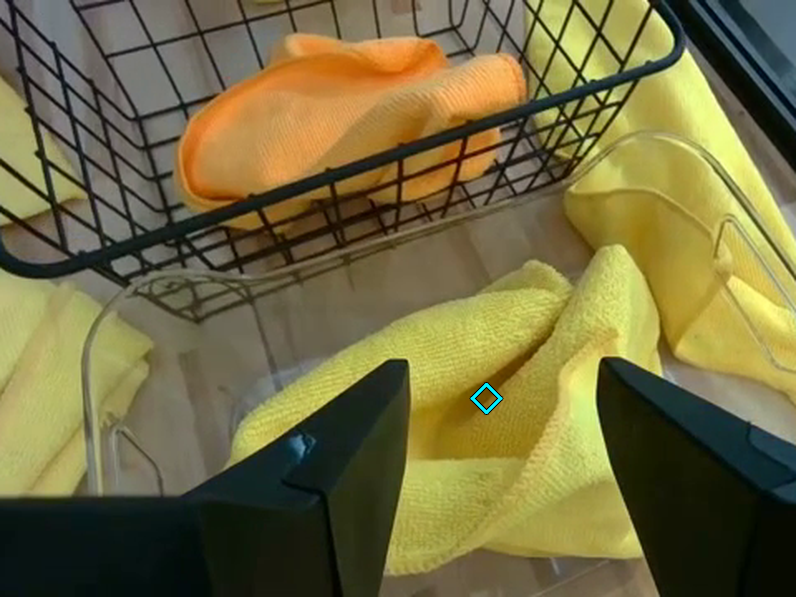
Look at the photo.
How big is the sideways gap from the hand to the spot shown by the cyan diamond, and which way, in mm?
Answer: 3 mm left
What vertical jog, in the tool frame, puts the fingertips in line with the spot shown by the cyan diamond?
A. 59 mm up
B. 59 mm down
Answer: B
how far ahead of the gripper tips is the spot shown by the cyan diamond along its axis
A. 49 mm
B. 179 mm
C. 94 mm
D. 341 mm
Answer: C
